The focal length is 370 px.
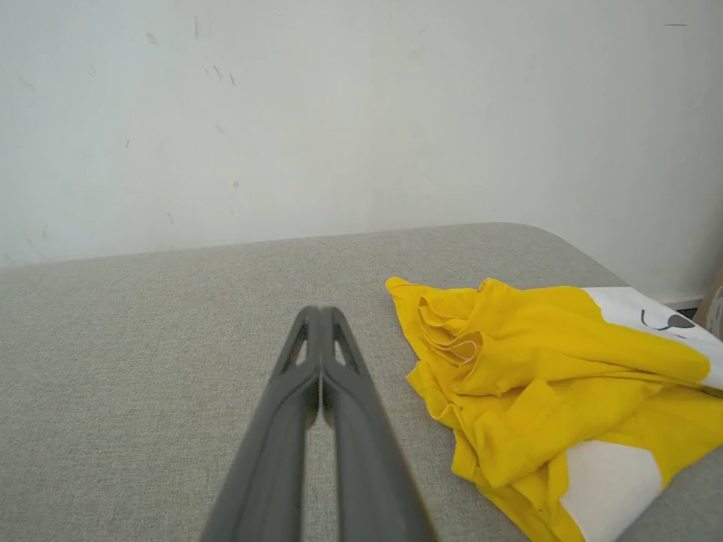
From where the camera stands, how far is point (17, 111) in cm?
48.8

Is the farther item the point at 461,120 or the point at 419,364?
the point at 461,120

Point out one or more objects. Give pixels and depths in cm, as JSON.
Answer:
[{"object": "garment", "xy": [550, 376], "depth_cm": 23.6}]

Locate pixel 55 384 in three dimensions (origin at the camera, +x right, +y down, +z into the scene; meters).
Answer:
(-0.229, 0.085, 0.252)

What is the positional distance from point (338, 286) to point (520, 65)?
1.467ft

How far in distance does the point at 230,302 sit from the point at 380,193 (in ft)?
1.21

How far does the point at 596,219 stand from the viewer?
71.2cm

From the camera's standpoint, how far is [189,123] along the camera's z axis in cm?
53.3

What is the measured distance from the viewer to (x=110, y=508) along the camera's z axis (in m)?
0.19

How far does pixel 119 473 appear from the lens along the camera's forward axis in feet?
0.66

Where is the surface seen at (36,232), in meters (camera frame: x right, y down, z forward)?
(-0.571, -0.069, 0.587)

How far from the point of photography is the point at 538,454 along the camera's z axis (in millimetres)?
196

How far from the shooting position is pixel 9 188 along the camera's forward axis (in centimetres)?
54.2

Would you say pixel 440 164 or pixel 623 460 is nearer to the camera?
pixel 623 460

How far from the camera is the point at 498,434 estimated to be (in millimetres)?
205

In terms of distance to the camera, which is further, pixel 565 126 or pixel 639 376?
pixel 565 126

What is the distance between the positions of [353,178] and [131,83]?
357mm

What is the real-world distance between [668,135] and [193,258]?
767mm
